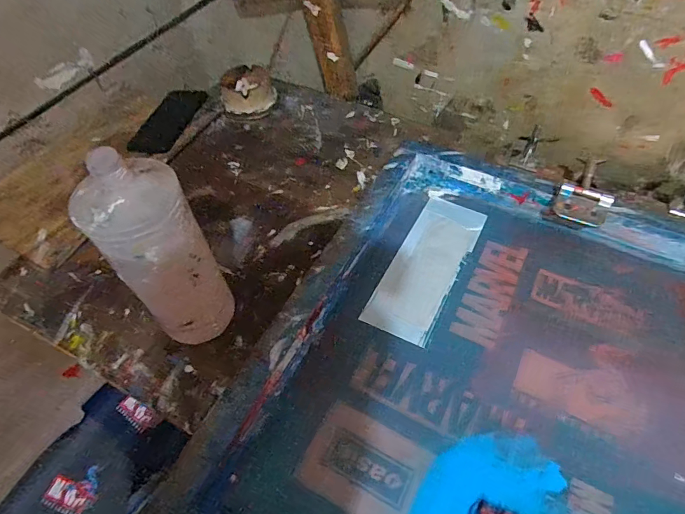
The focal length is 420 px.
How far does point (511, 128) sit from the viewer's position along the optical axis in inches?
26.31

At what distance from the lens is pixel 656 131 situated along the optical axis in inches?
22.25

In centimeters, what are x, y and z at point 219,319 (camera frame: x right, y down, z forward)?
(-13.7, 7.0, 46.5)

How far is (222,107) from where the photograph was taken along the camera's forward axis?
28.17 inches

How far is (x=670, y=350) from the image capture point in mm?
449

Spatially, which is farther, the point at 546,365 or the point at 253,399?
the point at 546,365

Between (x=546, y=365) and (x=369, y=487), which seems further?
(x=546, y=365)

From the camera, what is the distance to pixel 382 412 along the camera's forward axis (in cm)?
41.4

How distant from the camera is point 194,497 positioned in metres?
0.35

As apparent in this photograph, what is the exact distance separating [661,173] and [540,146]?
164 millimetres

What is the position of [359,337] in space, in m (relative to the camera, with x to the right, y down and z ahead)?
(0.019, 0.088, 0.457)

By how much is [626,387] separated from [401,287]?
9.86 inches

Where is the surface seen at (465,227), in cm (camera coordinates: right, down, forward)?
(16.5, -4.0, 55.7)

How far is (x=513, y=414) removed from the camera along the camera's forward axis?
41.1cm

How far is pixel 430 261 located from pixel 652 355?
10.08 inches

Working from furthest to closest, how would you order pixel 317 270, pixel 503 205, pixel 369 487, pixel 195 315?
1. pixel 503 205
2. pixel 317 270
3. pixel 195 315
4. pixel 369 487

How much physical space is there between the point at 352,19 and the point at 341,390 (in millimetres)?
556

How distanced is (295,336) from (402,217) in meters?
0.24

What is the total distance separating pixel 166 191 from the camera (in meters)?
0.33

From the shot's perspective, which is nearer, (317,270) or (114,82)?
(317,270)

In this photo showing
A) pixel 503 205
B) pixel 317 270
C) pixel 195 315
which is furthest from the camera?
pixel 503 205

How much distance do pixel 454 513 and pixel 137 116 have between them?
2.744 ft

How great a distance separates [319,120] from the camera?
2.326 ft
